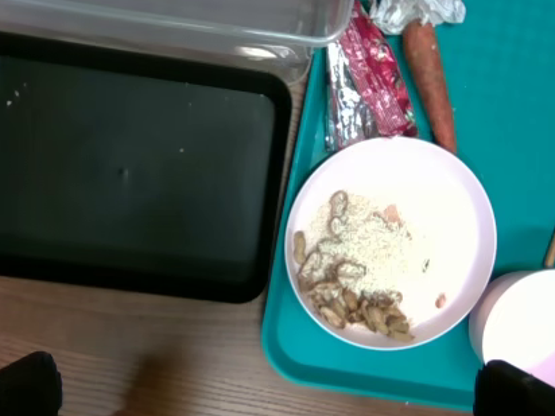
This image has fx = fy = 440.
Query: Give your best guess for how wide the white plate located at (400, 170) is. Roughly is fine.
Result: About 19 centimetres, judging by the image.
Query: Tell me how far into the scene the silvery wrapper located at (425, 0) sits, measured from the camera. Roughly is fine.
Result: Maybe 35 centimetres.
